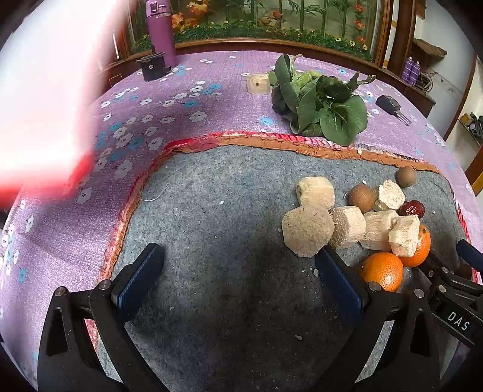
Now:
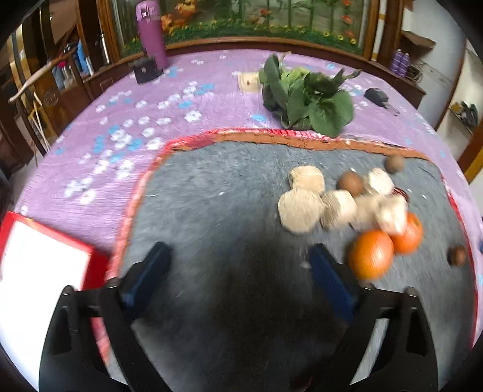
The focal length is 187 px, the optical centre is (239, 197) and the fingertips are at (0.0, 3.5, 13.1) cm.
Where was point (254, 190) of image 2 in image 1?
[257, 201]
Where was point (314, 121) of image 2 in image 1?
[325, 127]
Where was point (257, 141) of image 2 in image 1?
[264, 146]
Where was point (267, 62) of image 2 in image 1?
[278, 63]
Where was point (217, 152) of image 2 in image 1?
[220, 156]
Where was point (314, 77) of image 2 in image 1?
[326, 81]
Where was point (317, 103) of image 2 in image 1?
[329, 108]
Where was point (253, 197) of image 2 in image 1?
[255, 209]
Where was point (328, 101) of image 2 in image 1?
[341, 107]
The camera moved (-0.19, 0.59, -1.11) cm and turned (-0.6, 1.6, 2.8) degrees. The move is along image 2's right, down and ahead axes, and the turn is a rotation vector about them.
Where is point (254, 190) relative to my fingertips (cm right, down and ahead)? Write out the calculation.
Match in image 1: (257, 201)
Lens distortion: small
Corrected for the turn = (257, 201) rotated by (0.6, -1.6, -2.8) degrees = (252, 198)
Disparity in y = 198 − 190 = 8 px, too small to triangulate
Depth by eye ≈ 14.4 cm
Right of the camera = (x − centre x) × depth ÷ focal length = (254 − 239) × 14.4 ÷ 187 = 1.2 cm
Down from the camera = (y − centre y) × depth ÷ focal length = (190 − 197) × 14.4 ÷ 187 = -0.5 cm
From the fingertips = (right, down, depth) − fingertips = (1.2, -0.5, 14.4) − (0.0, 3.5, 13.1) = (1.2, -4.0, 1.3) cm
Between the fingers? no
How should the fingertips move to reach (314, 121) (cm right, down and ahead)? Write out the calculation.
Match in image 1: (325, 127)
Lens distortion: too large to triangulate
Depth by eye ≈ 18.8 cm
Right of the camera ≈ 8.6 cm
Down from the camera ≈ -8.6 cm
From the fingertips = (right, down, depth) − fingertips = (8.6, -8.6, 18.8) − (0.0, 3.5, 13.1) = (8.6, -12.1, 5.7) cm
Between the fingers? no
